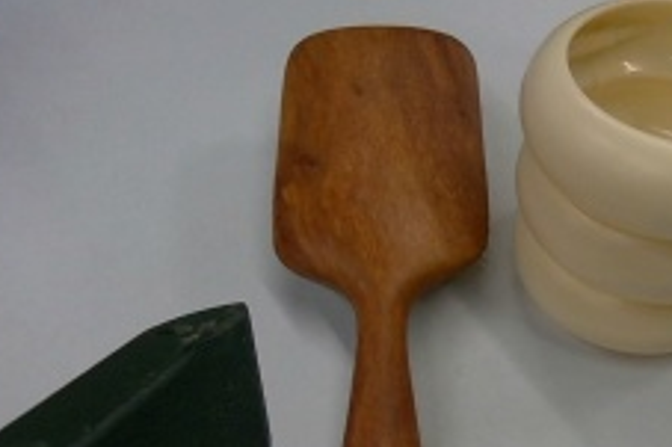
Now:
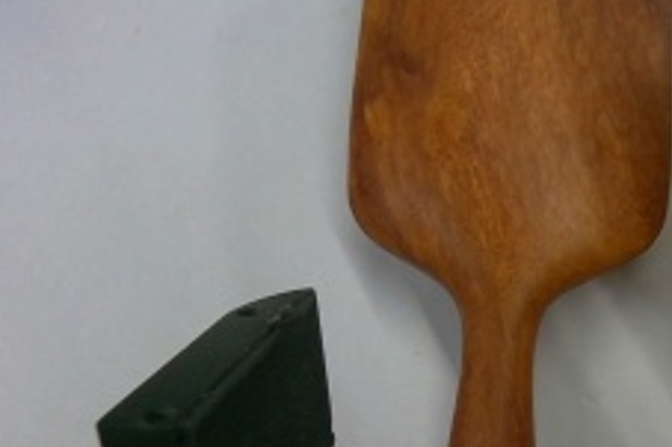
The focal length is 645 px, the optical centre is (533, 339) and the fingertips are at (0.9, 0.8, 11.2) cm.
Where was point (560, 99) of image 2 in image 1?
[409, 171]
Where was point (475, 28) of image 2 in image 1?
[351, 137]
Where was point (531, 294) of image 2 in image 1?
[399, 286]
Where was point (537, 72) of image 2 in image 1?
[392, 158]
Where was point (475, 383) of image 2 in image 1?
[364, 345]
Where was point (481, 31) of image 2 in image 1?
[354, 138]
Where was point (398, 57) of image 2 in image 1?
[303, 159]
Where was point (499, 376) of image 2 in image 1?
[382, 340]
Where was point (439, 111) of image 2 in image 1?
[331, 184]
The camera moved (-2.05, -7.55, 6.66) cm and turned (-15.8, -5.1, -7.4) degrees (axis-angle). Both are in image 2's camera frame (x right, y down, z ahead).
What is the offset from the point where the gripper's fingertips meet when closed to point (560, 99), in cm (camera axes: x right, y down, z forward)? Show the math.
Same point in image 1: (409, 171)
Lens distortion: small
With the camera's turn undone = (409, 171) rotated by (15.8, 5.1, 7.4) degrees = (494, -49)
Disparity in y = -49 - 99 = -148 px
Pixels from centre = -49 - 339 = -388 px
Depth = (focal length × move down - pixels from centre × move ahead) / disparity = (645 × (-7.55) - (-388) × 6.66) / (-148) = (-4869.75 - (-2584.08)) / (-148) = -2285.67 / (-148) = 15.4 cm
Right of the camera = (x - centre x) × depth / focal length = (560 - 533) × 15.4 / 645 = 0.6 cm
Down from the camera = (y - centre y) × depth / focal length = (99 - 339) × 15.4 / 645 = -5.7 cm
Offset = (right, down, depth) - fingertips = (0.6, -5.7, 15.4) - (0.9, 0.8, 11.2) = (-0.3, -6.5, 4.2) cm
Between the fingers? no
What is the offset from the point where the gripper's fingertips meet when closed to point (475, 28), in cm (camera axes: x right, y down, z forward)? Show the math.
Same point in image 1: (351, 137)
Lens distortion: small
With the camera's turn undone = (351, 137) rotated by (15.8, 5.1, 7.4) degrees = (433, -98)
Disparity in y = -98 - 28 = -126 px
Pixels from centre = -98 - 339 = -437 px
Depth = (focal length × move down - pixels from centre × move ahead) / disparity = (645 × (-7.55) - (-437) × 6.66) / (-126) = (-4869.75 - (-2910.42)) / (-126) = -1959.33 / (-126) = 15.6 cm
Right of the camera = (x - centre x) × depth / focal length = (475 - 533) × 15.6 / 645 = -1.4 cm
Down from the camera = (y - centre y) × depth / focal length = (28 - 339) × 15.6 / 645 = -7.5 cm
Offset = (right, down, depth) - fingertips = (-1.4, -7.5, 15.6) - (0.9, 0.8, 11.2) = (-2.3, -8.3, 4.4) cm
Between the fingers? no
